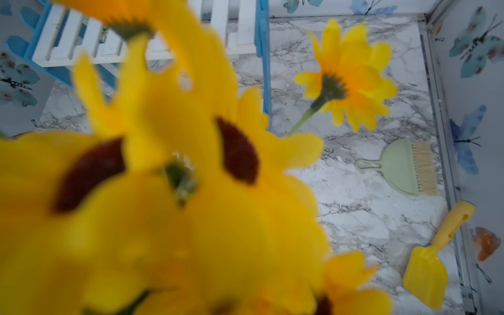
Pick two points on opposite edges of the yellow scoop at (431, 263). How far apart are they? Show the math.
Real size ≈ 17.3 cm
Opposite edges: (419, 299), (451, 210)
Size in pixels = √((451 - 419)² + (299 - 210)²) = 95 px
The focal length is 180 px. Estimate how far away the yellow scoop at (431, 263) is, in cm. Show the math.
Distance from the camera = focal length × real size / size in pixels = 180 × 17.3 / 95 = 32.8 cm
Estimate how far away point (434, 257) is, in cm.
34.2
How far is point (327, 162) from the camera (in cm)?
41.6
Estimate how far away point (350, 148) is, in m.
0.419
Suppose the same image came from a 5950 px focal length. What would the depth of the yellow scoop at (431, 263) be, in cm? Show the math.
Distance from the camera = focal length × real size / size in pixels = 5950 × 17.3 / 95 = 1083.5 cm
